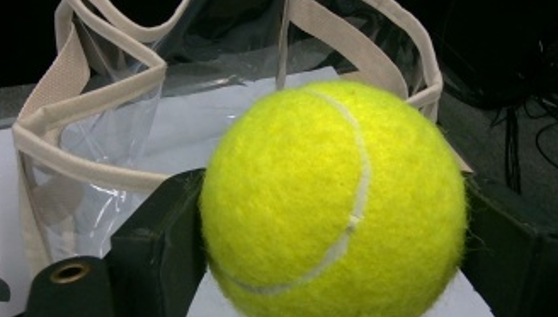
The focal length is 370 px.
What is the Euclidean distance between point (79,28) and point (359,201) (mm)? approx. 269 mm
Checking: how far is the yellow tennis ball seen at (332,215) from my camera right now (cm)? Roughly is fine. approx. 7 cm
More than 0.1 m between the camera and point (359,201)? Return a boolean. false
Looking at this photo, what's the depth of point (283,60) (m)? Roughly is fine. approx. 0.38 m
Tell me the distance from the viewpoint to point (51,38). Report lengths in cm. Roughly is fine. approx. 126 cm
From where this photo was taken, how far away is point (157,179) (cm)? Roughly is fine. approx. 14 cm
